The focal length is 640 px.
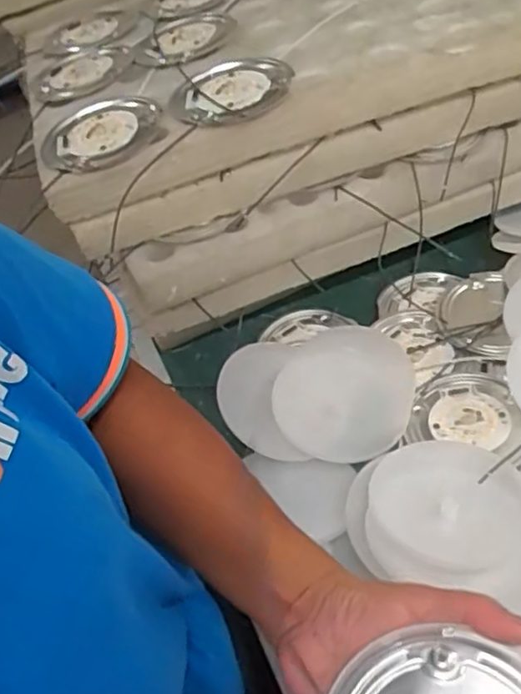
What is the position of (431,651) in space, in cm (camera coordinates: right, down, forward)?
(7.3, 13.0, 26.5)

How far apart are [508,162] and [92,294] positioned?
17.70 inches

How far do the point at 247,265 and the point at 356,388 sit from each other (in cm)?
14.7

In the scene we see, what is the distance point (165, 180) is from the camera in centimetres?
54.1

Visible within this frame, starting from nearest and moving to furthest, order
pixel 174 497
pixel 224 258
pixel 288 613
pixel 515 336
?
1. pixel 288 613
2. pixel 174 497
3. pixel 515 336
4. pixel 224 258

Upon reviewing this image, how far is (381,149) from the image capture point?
0.57 m

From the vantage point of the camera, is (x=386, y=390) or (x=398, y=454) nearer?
(x=398, y=454)

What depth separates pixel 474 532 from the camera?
1.433 ft

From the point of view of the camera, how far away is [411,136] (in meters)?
0.57

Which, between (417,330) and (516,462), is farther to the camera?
(417,330)

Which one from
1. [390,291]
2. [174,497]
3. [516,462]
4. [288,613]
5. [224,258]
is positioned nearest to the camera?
[288,613]

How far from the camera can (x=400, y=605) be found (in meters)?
0.28

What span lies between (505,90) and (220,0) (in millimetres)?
329

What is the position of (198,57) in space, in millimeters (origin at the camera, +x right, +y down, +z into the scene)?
(-58, -270, 610)

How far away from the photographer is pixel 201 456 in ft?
1.19

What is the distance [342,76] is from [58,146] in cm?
24.8

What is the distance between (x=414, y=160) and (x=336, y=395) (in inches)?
9.02

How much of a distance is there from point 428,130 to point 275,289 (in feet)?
0.64

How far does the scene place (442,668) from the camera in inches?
10.27

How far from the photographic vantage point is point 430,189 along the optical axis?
1.951 feet

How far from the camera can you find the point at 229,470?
36.2cm

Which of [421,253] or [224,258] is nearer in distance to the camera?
[224,258]

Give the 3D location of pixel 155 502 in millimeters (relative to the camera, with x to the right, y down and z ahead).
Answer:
(-57, 85, 346)
